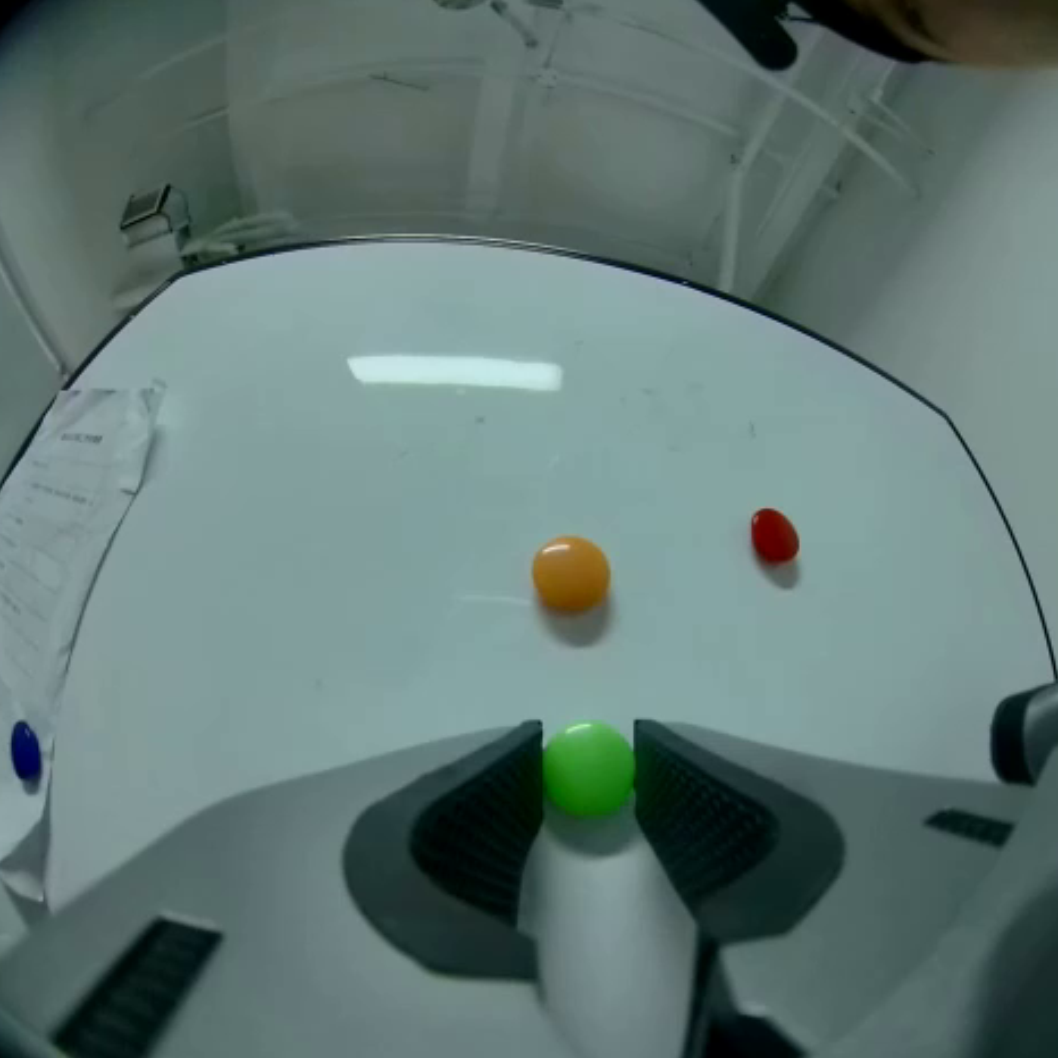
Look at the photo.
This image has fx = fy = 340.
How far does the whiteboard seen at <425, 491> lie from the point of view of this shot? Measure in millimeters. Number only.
134

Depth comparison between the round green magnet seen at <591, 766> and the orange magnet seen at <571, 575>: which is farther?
orange magnet

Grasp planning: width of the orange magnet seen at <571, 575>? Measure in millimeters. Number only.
28

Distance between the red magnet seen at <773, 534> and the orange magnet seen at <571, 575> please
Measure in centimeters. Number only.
10.3

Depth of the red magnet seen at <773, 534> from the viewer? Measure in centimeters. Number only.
15.4

